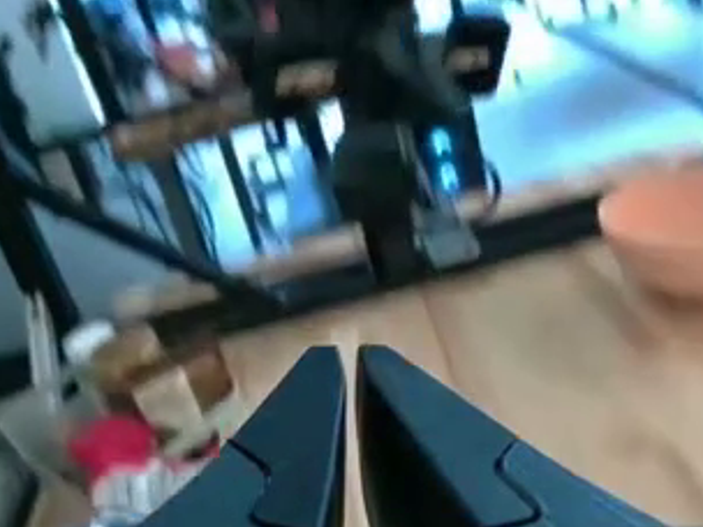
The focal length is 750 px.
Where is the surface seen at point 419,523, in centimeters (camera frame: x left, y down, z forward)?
(-0.7, 2.8, 8.3)

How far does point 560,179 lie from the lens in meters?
0.924

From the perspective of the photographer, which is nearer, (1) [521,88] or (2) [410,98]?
(2) [410,98]

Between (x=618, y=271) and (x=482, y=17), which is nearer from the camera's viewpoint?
(x=482, y=17)

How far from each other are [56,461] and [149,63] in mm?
1989

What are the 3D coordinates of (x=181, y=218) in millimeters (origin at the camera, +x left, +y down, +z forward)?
(416, -111, 1818)

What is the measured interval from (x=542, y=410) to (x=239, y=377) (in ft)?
0.944

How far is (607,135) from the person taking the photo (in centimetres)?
314.9

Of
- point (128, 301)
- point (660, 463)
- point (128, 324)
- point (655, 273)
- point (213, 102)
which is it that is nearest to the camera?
point (660, 463)

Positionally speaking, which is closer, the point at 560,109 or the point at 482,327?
the point at 482,327

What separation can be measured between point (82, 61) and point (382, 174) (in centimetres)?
206.4

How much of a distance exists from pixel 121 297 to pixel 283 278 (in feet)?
0.764

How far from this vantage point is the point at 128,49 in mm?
2404

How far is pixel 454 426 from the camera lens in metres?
0.082

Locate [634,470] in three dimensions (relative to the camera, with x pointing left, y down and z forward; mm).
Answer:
(-185, 136, 514)

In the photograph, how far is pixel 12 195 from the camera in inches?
27.71

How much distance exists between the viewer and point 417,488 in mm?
81

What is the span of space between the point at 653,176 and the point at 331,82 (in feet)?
1.211

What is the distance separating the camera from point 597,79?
3816 mm

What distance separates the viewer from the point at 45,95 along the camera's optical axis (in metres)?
2.484

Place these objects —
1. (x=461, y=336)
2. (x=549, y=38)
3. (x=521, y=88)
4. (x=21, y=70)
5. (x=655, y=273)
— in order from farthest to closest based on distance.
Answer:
(x=549, y=38)
(x=521, y=88)
(x=21, y=70)
(x=461, y=336)
(x=655, y=273)

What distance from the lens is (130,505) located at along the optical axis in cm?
45.2

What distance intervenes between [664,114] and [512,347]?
2.858 metres
